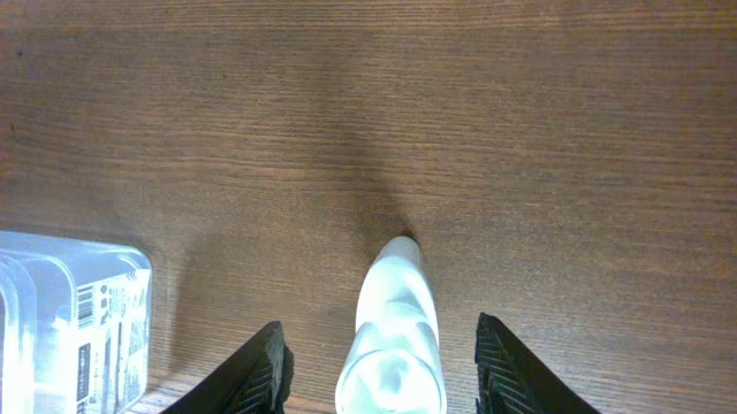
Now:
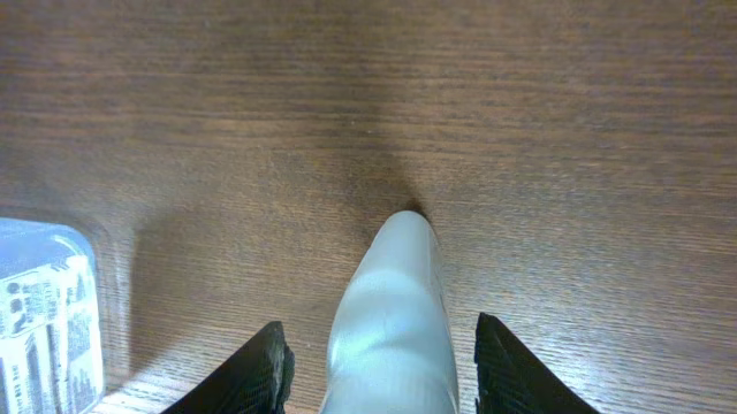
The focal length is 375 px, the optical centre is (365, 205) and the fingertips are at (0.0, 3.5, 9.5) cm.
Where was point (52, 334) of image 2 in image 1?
[121, 330]
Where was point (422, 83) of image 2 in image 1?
[413, 146]
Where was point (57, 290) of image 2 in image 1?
[128, 295]
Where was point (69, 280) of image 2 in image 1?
[136, 288]
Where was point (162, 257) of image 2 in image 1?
[208, 273]
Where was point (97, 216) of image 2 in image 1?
[157, 240]
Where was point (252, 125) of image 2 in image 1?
[288, 172]
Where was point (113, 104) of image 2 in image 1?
[181, 154]
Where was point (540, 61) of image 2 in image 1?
[495, 133]
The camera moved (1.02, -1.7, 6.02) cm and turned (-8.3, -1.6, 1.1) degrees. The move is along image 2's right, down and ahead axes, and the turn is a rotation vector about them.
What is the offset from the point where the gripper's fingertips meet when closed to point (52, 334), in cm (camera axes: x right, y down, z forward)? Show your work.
Same point in image 1: (121, 330)
Lens distortion: small
Corrected for the turn = (121, 330) rotated by (8.3, 1.6, -1.1) degrees = (146, 275)
Disparity in x = 146 − 52 = 94 px
Pixels from centre = 146 − 365 = -219 px
Depth = (focal length × move right − pixels from centre × move ahead) ÷ disparity = (375 × 1.02 − (-219) × 6.02) ÷ 94 = (382.5 − (-1318.38)) ÷ 94 = 1700.88 ÷ 94 = 18.1 cm
Right of the camera ≈ -15.3 cm
Down from the camera ≈ 6.3 cm
From the fingertips = (right, down, depth) − fingertips = (-15.3, 6.3, 18.1) − (0.0, 3.5, 9.5) = (-15.3, 2.8, 8.6) cm
Would closing now pinch that exact spot? no
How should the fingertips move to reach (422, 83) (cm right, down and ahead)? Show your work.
Same point in image 1: (413, 146)
Lens distortion: small
Corrected for the turn = (413, 146) rotated by (8.3, 1.6, -1.1) degrees = (424, 87)
Disparity in y = 87 − 83 = 4 px, too small to triangulate
Estimated depth ≈ 16.6 cm
Right of the camera = (x − centre x) × depth ÷ focal length = (422 − 365) × 16.6 ÷ 375 = 2.5 cm
Down from the camera = (y − centre y) × depth ÷ focal length = (83 − 205) × 16.6 ÷ 375 = -5.4 cm
From the fingertips = (right, down, depth) − fingertips = (2.5, -5.4, 16.6) − (0.0, 3.5, 9.5) = (2.5, -8.9, 7.1) cm
Would closing now pinch that exact spot? no
